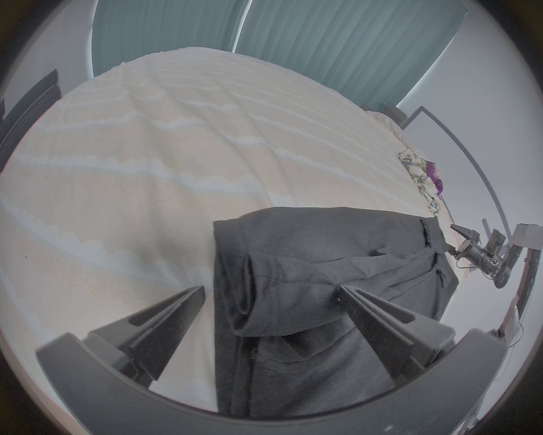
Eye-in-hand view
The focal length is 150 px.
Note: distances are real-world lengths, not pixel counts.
[INFO] distance between the point at <387, 127> and the point at <236, 201>: 59 in
[INFO] distance camera to the point at <299, 110>: 11 in
[INFO] sensor-to-point at <375, 216> distance: 7 in
[INFO] the point at <236, 201> z-depth: 5 in
[INFO] z offset the point at <242, 115> from the point at <167, 189>: 3 in
[INFO] the point at <387, 127> compared to the point at <177, 109>, nearer: the point at <177, 109>
[INFO] Distance (the point at <299, 110>, the point at <242, 115>): 7 in
